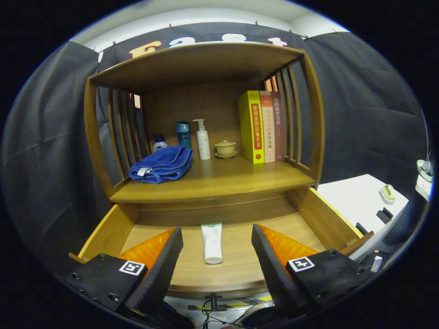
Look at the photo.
viewer distance to the spot at <147, 93>: 22.8 inches
farther item, the white pump bottle located at <203, 140> vs the countertop located at <221, 180>: The white pump bottle
the folded blue towel located at <162, 165> depth: 16.8 inches
